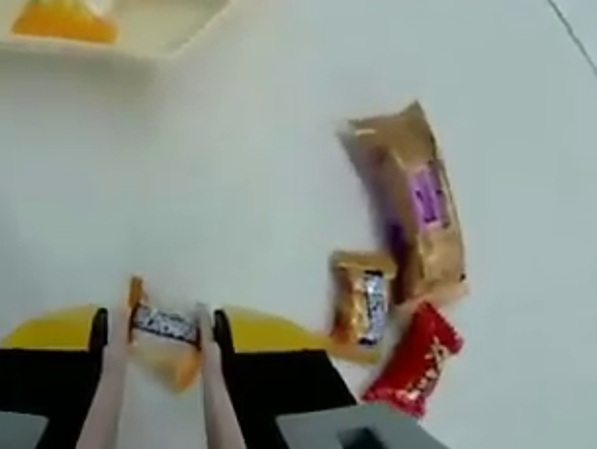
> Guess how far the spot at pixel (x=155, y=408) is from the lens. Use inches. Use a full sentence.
The picture puts the spot at pixel (x=155, y=408) at a depth of 5.4 inches.
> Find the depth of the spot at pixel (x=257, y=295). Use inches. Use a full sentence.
The distance between the camera and the spot at pixel (x=257, y=295) comes out to 6.2 inches.
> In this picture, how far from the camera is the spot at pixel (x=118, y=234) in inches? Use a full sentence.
The distance between the camera and the spot at pixel (x=118, y=234) comes out to 5.7 inches.
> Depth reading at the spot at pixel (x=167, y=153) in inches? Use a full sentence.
Along the camera's viewing axis, the spot at pixel (x=167, y=153) is 6.1 inches out.
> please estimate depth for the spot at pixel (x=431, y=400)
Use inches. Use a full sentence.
Seen from the camera, the spot at pixel (x=431, y=400) lies at a depth of 6.8 inches.
